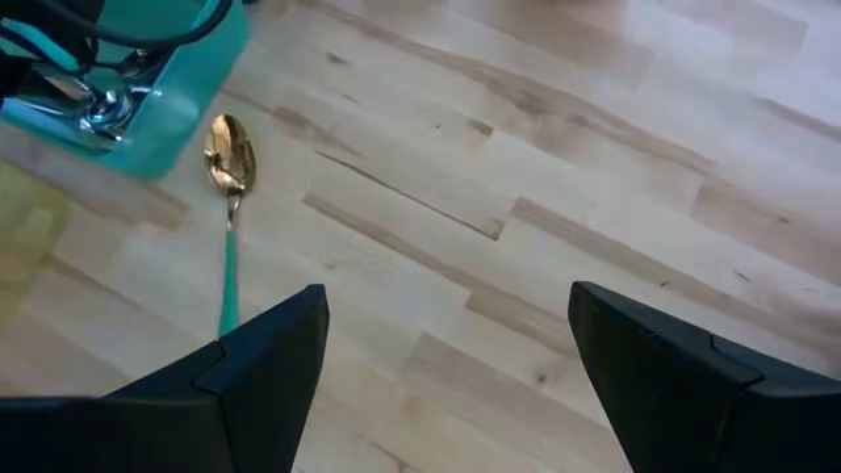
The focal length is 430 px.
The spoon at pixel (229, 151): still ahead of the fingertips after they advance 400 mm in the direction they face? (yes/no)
no

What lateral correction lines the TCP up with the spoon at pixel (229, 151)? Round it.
left by 0.16 m

